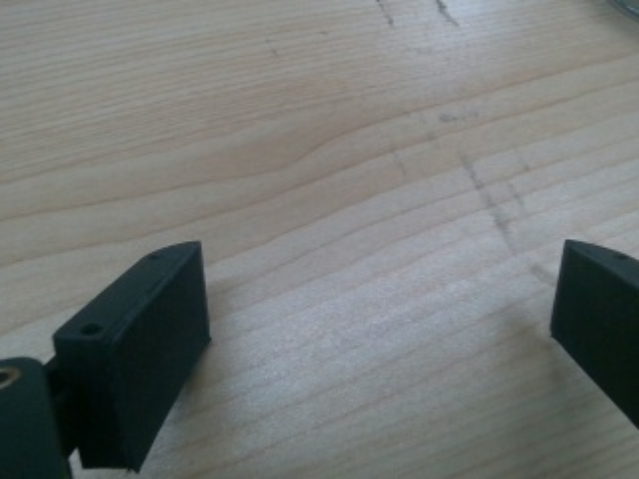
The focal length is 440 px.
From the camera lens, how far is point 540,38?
14.9 centimetres

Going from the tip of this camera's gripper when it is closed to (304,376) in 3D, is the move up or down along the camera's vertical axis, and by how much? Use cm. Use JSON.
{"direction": "down", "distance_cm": 2.6}

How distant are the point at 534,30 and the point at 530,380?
12.1cm

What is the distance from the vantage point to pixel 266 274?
116 millimetres

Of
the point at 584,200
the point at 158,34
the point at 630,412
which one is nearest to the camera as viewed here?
the point at 630,412

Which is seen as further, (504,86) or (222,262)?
(504,86)

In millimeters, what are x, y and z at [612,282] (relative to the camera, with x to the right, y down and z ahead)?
(52, 8, 75)

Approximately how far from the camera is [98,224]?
12.2 cm

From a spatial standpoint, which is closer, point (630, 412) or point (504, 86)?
point (630, 412)

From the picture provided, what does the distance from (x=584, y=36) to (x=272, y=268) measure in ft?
0.451

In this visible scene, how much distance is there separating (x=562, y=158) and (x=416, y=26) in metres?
0.068

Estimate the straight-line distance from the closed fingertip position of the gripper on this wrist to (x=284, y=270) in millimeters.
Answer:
23

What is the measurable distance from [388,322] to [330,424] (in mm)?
28

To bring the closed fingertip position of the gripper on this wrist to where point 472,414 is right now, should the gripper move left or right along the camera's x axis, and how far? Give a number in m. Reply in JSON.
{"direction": "right", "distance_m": 0.022}

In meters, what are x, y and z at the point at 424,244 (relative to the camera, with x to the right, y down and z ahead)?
(0.029, 0.001, 0.119)

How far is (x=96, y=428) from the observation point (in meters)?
0.063

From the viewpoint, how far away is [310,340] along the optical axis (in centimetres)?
10.8

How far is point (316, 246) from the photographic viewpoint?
119mm

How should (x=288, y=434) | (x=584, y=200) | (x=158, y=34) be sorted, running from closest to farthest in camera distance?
(x=288, y=434)
(x=584, y=200)
(x=158, y=34)

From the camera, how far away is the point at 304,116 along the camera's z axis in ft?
0.445

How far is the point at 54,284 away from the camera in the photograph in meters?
0.115

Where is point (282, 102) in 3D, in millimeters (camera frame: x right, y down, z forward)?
(-12, -43, 138)

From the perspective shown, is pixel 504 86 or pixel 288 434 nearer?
pixel 288 434

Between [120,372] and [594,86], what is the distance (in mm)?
160

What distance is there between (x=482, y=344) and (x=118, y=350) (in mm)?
84

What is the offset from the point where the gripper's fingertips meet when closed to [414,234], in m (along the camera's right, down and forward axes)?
(0.013, -0.009, 0.007)

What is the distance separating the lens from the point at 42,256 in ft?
0.387
